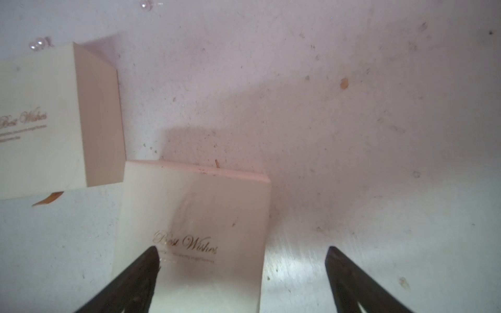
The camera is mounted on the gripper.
| L/R offset from the gripper to the box located at (195, 217) | Left: 0.028 metres. |
| end effector to the box located at (195, 217) axial | 0.014 metres. |
| Up or down in image to aim the jaws at the box located at (195, 217) | Up. |
